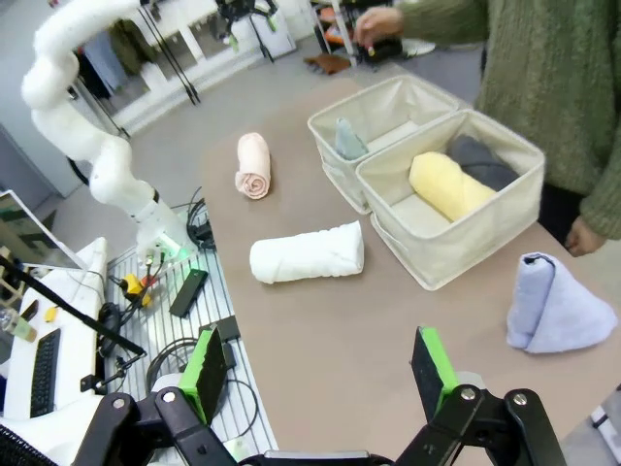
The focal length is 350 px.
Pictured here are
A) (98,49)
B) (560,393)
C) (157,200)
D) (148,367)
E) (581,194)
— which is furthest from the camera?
(98,49)

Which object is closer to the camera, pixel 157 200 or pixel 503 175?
pixel 503 175

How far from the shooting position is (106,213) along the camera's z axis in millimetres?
2984

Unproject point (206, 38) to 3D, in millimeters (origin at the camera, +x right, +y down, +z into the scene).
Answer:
(-1203, -2316, 3436)

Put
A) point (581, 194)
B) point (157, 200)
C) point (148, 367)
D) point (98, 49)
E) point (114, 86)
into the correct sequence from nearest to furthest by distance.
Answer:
point (581, 194) → point (148, 367) → point (157, 200) → point (98, 49) → point (114, 86)

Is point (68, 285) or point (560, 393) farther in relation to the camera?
point (68, 285)

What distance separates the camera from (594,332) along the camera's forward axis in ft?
1.27

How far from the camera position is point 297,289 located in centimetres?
67.1

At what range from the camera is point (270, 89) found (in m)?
3.28

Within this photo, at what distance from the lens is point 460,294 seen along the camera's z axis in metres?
0.55

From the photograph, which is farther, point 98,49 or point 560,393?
point 98,49

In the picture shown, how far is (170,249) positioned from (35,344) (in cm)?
67.7

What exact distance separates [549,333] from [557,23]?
1.613 ft

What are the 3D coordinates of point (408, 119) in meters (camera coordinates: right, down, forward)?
(0.254, -0.315, 0.855)

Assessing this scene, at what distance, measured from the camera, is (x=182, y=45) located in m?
3.38

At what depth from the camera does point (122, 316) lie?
3.095 feet

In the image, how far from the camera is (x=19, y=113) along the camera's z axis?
110.09 inches

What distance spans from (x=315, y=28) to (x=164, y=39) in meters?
1.70

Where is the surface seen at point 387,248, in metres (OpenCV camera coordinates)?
(0.145, 0.013, 0.661)

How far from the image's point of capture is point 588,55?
0.37 m

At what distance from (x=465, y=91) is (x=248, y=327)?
2.46 m

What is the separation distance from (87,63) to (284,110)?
327.5 cm

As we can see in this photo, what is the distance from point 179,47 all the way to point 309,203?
3.66m
